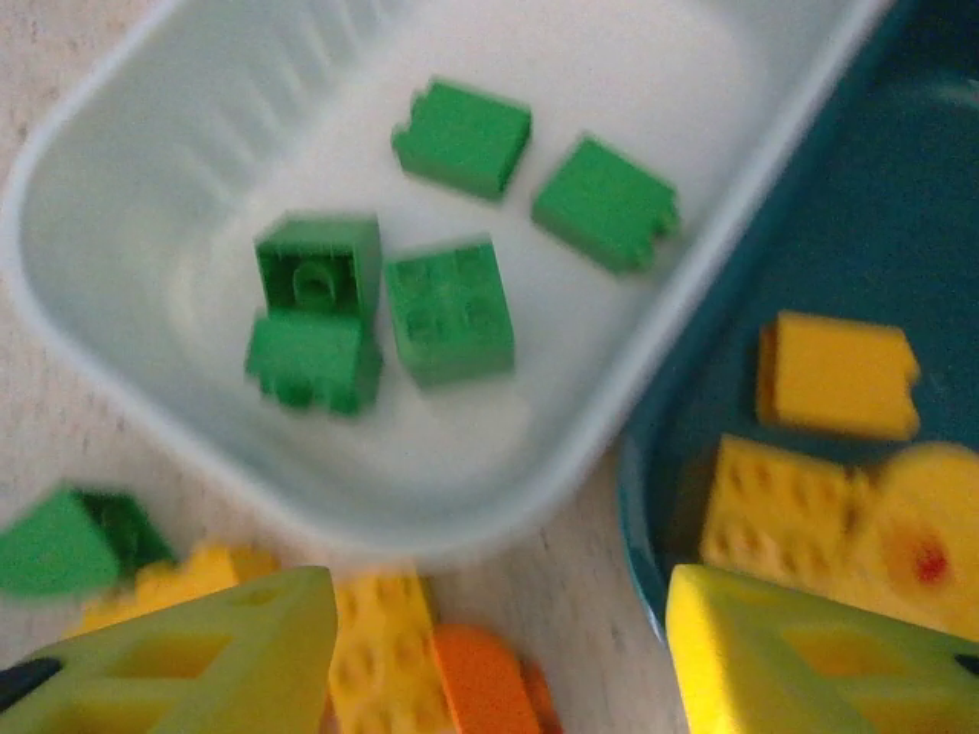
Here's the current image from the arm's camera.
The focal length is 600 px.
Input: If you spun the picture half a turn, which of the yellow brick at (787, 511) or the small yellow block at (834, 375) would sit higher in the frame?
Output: The yellow brick.
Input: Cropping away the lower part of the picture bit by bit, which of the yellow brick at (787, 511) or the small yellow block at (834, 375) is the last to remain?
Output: The small yellow block.
